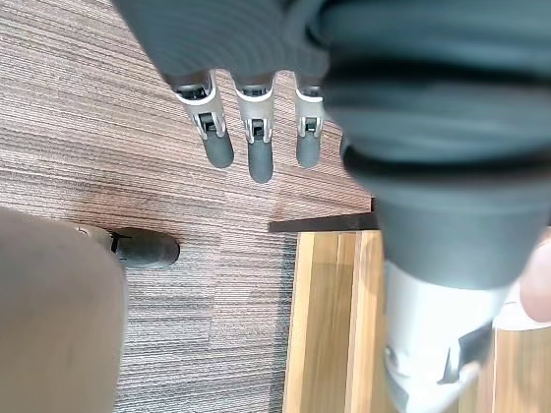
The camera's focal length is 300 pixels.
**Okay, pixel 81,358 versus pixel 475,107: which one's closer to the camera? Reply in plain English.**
Comparing pixel 81,358 with pixel 475,107, the nearer to the camera is pixel 475,107.

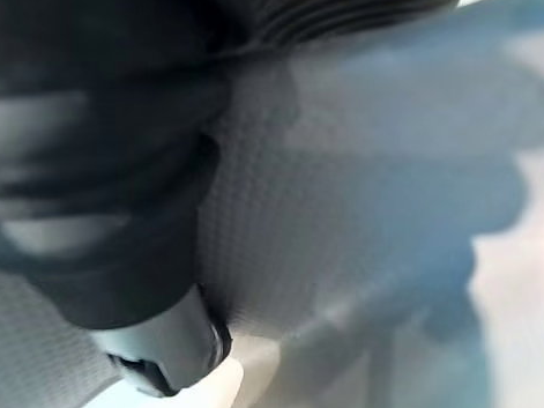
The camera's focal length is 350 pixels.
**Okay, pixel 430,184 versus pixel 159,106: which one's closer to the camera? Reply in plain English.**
Comparing pixel 430,184 with pixel 159,106, the nearer to the camera is pixel 159,106.

